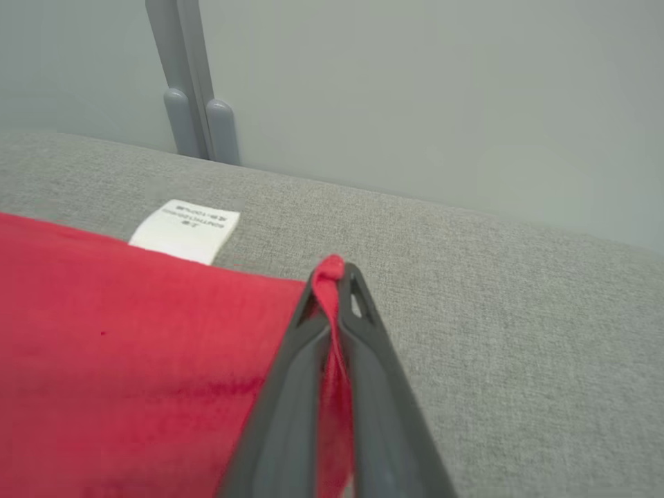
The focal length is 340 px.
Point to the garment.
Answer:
(53, 332)

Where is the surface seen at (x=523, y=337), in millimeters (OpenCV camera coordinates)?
(95, 44, 172)

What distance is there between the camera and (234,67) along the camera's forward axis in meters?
0.452

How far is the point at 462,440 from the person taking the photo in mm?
136

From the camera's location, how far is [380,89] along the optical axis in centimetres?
44.7

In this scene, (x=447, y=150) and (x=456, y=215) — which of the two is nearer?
(x=456, y=215)

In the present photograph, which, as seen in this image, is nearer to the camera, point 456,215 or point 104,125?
point 456,215

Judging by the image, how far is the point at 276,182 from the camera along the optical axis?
0.230 m

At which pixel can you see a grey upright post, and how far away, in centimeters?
(191, 90), 50.0 centimeters

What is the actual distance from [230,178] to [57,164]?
0.359ft

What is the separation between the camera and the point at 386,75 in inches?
17.00

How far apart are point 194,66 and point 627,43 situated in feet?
1.719

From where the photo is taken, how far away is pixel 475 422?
5.57 inches

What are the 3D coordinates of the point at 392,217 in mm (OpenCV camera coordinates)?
(39, -20, 221)

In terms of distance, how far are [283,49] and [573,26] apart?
12.81 inches

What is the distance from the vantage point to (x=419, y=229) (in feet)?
0.709

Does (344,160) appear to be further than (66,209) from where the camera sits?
Yes

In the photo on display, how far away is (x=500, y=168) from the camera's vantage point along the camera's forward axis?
0.509 metres

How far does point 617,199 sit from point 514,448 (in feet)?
1.787

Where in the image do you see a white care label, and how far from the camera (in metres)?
(184, 229), 0.185 metres
